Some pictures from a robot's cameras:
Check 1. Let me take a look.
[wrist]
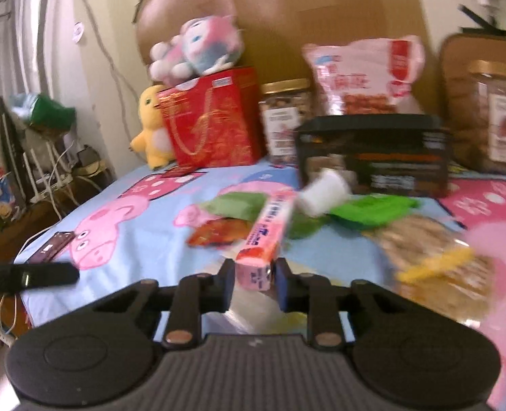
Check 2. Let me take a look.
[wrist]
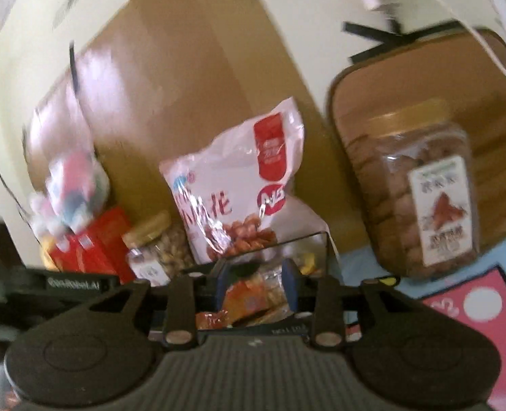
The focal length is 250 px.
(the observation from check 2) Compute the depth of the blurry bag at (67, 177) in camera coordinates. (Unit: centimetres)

37 cm.

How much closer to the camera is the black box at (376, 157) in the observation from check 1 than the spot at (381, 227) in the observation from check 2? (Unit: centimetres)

7 cm.

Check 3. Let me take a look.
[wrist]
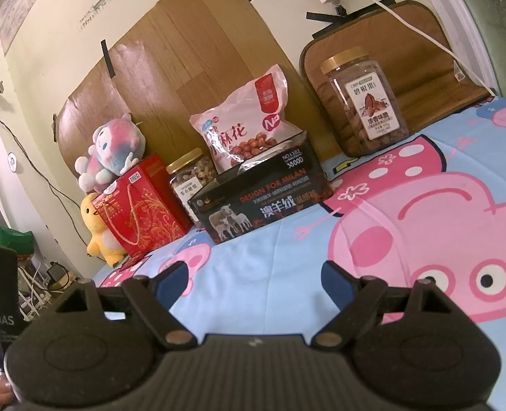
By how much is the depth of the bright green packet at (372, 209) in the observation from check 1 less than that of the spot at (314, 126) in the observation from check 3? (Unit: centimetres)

31 cm.

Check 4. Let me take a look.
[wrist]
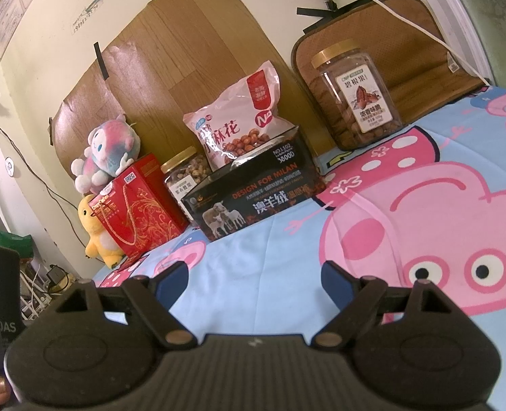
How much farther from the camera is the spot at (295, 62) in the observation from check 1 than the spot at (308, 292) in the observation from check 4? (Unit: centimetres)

28 cm.

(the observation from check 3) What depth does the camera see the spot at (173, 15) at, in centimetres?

45 cm.

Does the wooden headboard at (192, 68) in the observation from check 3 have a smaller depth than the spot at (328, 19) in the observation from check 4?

No.

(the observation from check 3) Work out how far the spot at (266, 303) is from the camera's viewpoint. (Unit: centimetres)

21 cm.

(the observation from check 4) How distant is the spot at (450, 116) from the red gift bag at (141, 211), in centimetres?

63 cm.

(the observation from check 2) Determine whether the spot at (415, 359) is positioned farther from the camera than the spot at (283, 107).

No.

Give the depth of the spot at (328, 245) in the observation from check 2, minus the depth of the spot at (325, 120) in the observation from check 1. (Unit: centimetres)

-14 cm.

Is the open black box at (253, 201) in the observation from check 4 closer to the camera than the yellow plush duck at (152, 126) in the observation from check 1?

Yes.

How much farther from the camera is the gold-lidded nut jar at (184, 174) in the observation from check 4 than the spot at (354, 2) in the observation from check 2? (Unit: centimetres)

26 cm.

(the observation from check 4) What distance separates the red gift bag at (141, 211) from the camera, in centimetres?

54 cm.

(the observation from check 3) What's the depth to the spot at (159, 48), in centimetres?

49 cm.

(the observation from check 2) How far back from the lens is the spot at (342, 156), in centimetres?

34 cm.

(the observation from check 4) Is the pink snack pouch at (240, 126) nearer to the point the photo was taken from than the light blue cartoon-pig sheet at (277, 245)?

No.

